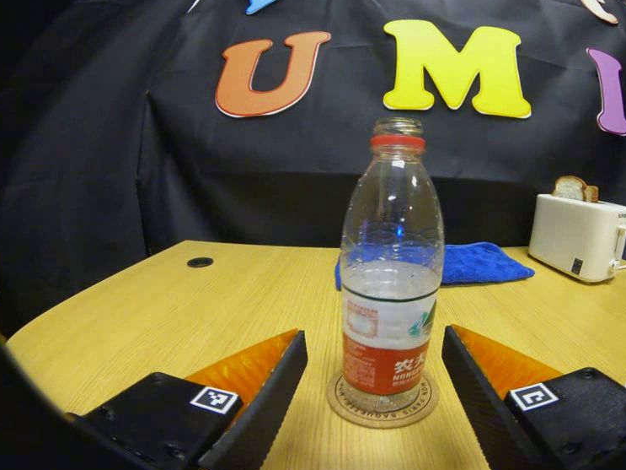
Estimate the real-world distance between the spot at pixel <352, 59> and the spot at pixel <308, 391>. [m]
0.654
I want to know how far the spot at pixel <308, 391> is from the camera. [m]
0.185
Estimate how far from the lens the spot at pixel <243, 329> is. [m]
0.282
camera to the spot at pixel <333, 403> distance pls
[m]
0.166
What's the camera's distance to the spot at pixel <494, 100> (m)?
0.407
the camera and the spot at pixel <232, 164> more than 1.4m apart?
No.
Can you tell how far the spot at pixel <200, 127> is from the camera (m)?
0.600
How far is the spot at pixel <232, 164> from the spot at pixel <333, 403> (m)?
0.569
